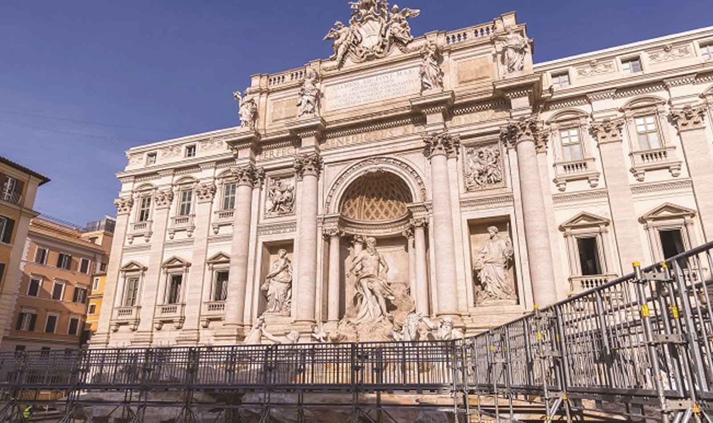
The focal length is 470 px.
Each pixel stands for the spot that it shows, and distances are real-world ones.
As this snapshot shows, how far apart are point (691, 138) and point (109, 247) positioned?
4514 centimetres

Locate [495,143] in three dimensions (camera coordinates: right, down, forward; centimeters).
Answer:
(629, -307, 2119)

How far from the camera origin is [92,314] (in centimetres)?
4091

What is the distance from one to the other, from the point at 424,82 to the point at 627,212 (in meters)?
10.3

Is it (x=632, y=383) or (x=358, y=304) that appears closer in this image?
(x=632, y=383)

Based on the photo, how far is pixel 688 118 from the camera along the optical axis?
19078mm

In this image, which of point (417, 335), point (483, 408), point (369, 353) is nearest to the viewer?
point (483, 408)

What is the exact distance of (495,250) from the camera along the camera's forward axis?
19922 mm

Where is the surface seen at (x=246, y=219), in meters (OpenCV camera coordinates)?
(-5.70, 0.43, 24.23)

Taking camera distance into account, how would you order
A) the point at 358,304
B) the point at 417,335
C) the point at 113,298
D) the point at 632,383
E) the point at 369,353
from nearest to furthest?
the point at 632,383 < the point at 369,353 < the point at 417,335 < the point at 358,304 < the point at 113,298

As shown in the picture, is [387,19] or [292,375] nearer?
[292,375]

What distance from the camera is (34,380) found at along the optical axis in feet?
51.4

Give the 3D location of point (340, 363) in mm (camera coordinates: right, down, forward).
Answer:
(-469, 4373, 13523)

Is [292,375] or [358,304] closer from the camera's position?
[292,375]

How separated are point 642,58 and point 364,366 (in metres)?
18.4

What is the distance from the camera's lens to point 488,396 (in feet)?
35.8

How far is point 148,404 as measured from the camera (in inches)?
548

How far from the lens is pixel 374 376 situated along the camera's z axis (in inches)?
521

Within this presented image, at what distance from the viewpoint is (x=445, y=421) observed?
40.9 feet

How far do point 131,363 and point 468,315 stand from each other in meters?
12.3

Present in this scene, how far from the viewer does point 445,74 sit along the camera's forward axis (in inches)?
900

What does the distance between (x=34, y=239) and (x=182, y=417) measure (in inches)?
1146

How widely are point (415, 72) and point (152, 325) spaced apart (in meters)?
19.3
